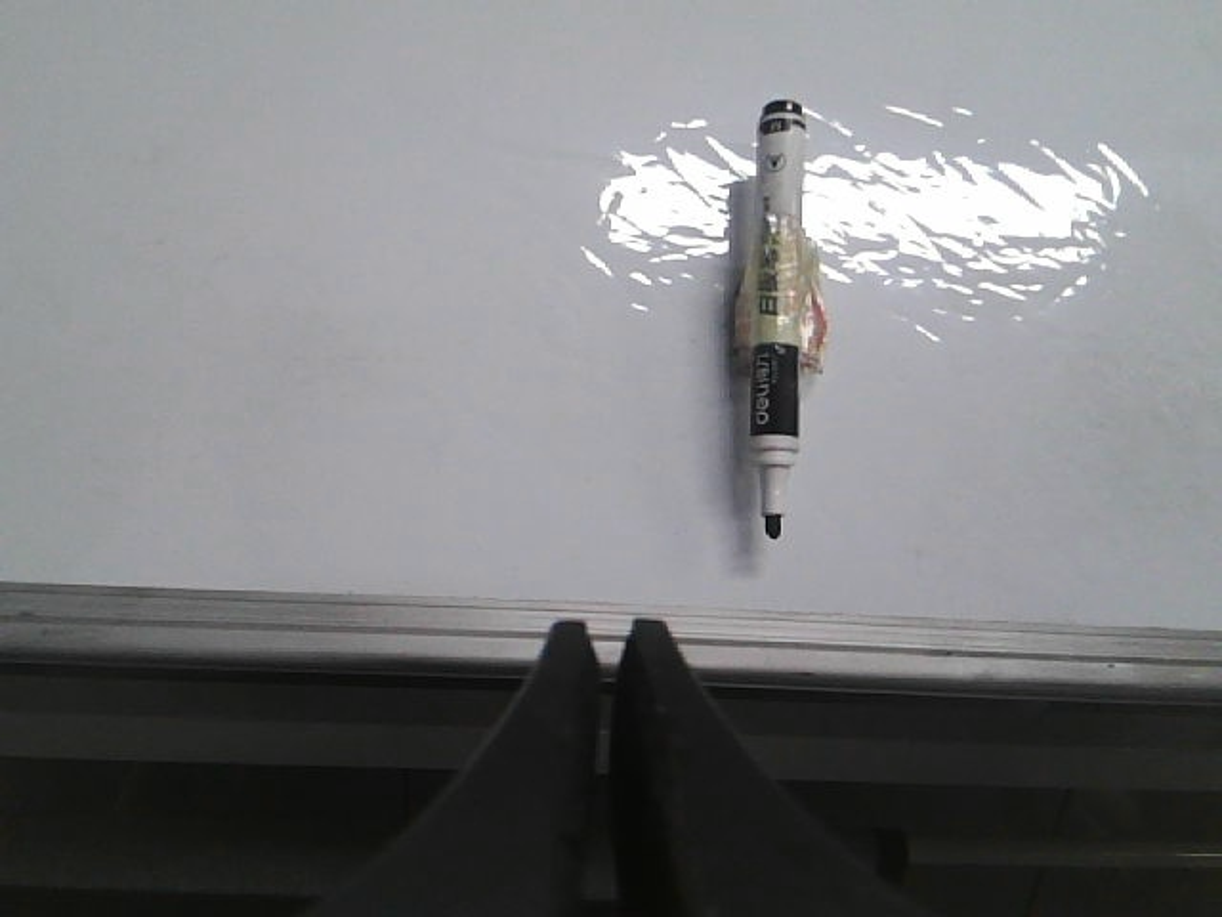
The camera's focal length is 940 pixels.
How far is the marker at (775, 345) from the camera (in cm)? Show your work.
Actual size ≈ 12.9 cm
Endpoints: (762, 514), (795, 102)
Apparent size = √((795 − 762)² + (514 − 102)²) = 413 px
Distance from the camera = focal length × actual size / apparent size = 940 × 12.9 / 413 = 29.4 cm
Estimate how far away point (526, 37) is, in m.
0.340
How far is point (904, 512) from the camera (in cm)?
30.3
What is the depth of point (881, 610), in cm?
29.4
